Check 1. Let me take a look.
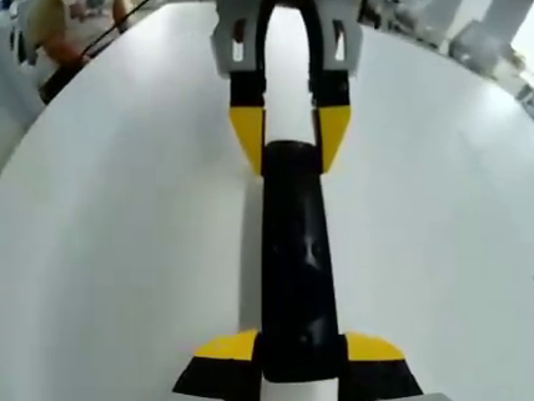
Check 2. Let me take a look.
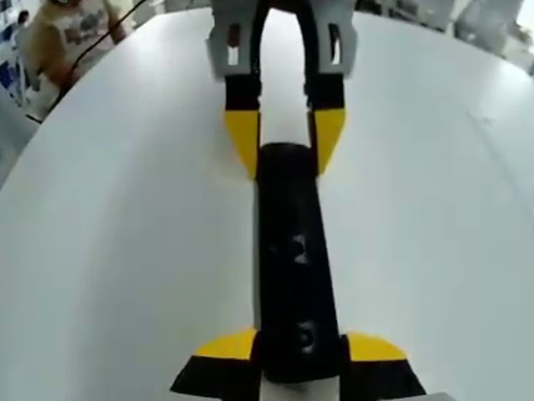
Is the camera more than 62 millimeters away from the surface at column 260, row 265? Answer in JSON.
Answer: {"result": true}
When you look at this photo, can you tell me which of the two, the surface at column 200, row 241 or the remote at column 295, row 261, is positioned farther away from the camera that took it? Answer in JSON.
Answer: {"result": "surface at column 200, row 241"}
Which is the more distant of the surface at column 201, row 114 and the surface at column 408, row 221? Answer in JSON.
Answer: {"result": "surface at column 201, row 114"}
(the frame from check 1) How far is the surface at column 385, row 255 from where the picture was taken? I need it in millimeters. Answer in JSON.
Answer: {"result_mm": 179}
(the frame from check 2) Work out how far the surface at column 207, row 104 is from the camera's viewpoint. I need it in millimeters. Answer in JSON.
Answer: {"result_mm": 249}
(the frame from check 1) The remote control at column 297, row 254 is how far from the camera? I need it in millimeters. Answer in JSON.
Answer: {"result_mm": 126}
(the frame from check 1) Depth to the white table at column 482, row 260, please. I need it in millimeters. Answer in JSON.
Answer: {"result_mm": 182}
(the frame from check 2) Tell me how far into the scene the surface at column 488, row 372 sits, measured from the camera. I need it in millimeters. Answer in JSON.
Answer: {"result_mm": 97}
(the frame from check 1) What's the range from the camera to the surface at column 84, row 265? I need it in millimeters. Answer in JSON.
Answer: {"result_mm": 149}
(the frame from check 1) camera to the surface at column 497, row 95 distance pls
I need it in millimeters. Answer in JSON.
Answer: {"result_mm": 499}
